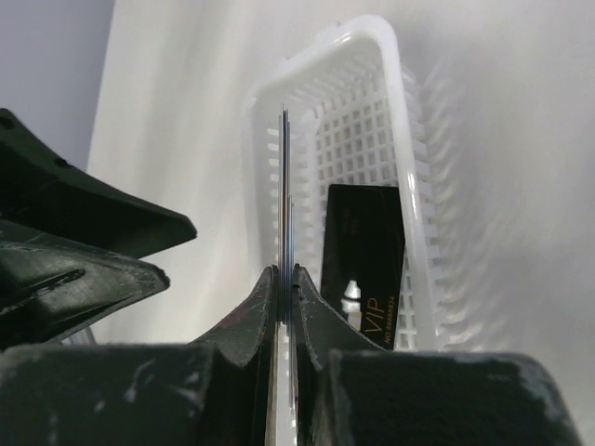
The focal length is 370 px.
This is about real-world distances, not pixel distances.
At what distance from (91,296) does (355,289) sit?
130mm

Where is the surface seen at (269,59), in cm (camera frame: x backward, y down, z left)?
(-26.1, -11.9, 2.0)

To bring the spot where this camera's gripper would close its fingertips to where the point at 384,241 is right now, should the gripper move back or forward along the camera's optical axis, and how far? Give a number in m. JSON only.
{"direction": "forward", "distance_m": 0.040}

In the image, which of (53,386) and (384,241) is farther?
(384,241)

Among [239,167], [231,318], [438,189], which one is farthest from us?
[239,167]

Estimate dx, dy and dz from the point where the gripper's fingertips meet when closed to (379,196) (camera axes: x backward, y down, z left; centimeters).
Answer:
(-4.2, -3.6, -4.7)

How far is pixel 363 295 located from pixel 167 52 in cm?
32.9

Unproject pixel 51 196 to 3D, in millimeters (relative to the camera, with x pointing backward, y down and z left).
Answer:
(-191, -16, 131)

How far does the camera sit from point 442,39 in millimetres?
171

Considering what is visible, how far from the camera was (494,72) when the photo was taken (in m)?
0.155

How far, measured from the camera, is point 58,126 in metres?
0.581

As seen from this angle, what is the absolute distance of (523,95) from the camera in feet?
0.482

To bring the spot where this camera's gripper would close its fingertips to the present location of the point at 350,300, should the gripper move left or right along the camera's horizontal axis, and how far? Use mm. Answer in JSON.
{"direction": "right", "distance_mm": 33}

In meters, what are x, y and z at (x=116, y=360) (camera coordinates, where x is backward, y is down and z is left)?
(-0.033, 0.012, 0.016)

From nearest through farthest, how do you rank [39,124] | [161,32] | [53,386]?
[53,386] < [161,32] < [39,124]

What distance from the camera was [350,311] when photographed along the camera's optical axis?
0.667 ft

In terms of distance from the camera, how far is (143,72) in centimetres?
42.1

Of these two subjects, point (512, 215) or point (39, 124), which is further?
point (39, 124)

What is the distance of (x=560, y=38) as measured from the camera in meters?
0.138

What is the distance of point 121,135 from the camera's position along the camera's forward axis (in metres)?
0.473

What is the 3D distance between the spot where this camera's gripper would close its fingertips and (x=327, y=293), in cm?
7.1

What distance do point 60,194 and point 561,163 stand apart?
232 millimetres

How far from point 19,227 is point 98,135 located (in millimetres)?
454

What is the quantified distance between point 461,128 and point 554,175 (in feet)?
0.142

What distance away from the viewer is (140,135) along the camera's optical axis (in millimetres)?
426

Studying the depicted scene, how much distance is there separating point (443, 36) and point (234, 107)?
0.170 meters

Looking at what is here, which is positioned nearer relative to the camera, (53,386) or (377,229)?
(53,386)
